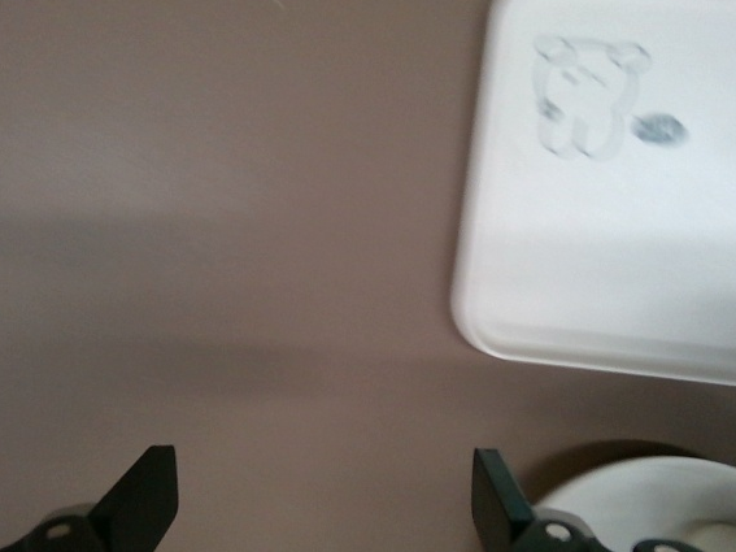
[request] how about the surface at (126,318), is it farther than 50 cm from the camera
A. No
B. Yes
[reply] A. No
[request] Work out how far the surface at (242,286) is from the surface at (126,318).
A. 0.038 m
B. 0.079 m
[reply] B. 0.079 m
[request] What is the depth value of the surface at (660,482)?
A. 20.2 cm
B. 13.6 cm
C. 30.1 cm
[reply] C. 30.1 cm
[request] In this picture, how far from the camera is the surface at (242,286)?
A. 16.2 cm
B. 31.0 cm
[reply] B. 31.0 cm
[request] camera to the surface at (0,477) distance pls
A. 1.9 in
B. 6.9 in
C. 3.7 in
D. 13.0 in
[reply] D. 13.0 in
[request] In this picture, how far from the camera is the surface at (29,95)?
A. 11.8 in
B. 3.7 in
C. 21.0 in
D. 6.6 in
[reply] A. 11.8 in
